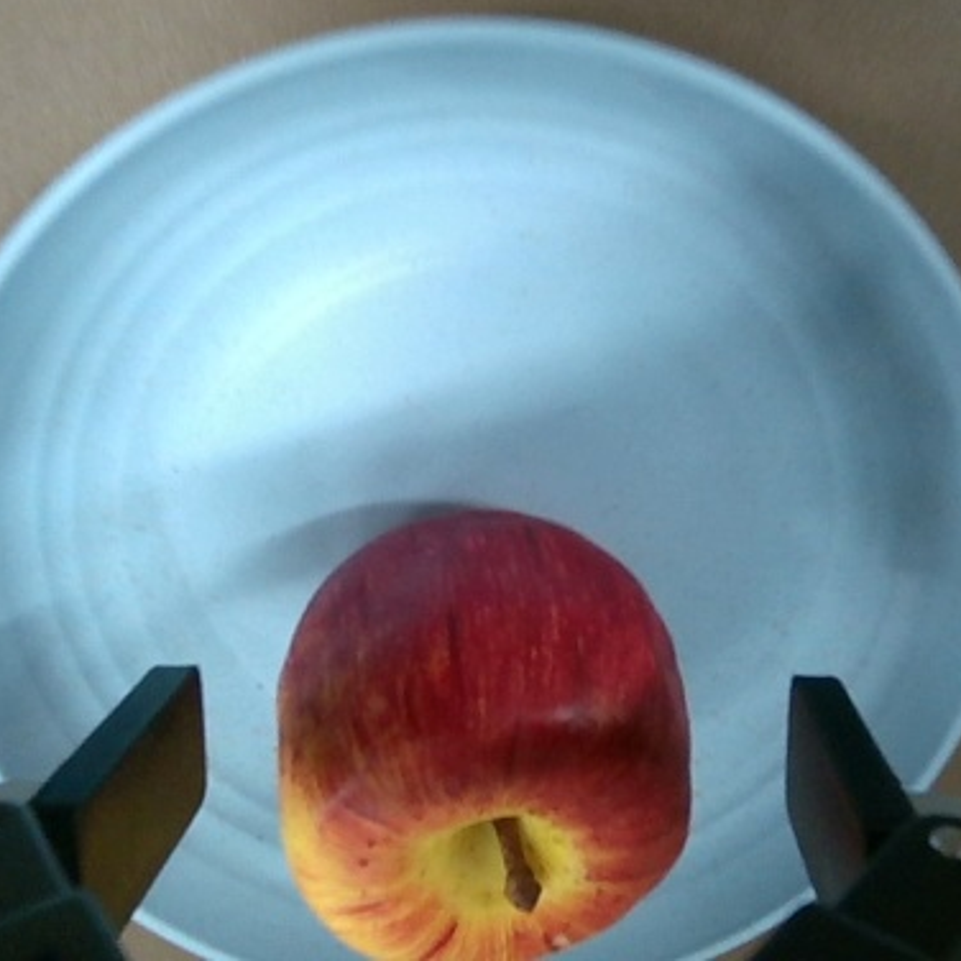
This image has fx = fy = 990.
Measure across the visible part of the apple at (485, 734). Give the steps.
Actual size ≈ 6.4 cm
Edge pixels: (279, 734), (688, 734)
Apparent size = 688 - 279 = 409 px
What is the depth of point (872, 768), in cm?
12.2
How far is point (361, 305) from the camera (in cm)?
18.0
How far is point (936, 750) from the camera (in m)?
0.20
